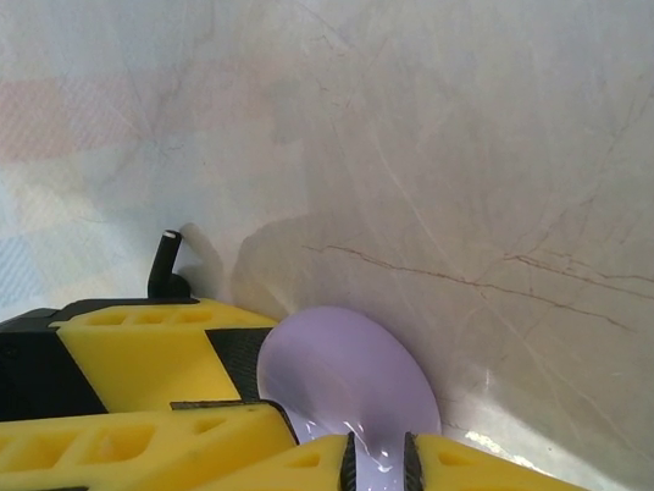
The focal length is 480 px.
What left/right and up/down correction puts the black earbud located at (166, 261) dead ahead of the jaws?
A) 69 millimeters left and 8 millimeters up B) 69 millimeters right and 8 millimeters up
A) 69 millimeters left and 8 millimeters up
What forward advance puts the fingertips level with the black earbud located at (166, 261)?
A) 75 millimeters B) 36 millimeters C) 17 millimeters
A) 75 millimeters
